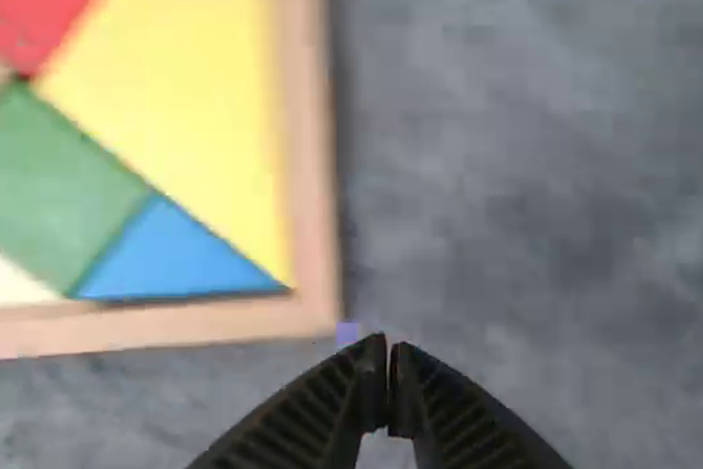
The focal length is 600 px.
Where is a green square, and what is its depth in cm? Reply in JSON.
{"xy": [65, 193], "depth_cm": 12.9}
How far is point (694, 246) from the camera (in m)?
0.149
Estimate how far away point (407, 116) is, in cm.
13.8
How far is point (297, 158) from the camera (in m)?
0.132
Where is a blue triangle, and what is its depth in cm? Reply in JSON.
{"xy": [165, 255], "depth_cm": 13.7}
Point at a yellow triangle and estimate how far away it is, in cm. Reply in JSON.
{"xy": [162, 72], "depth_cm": 12.4}
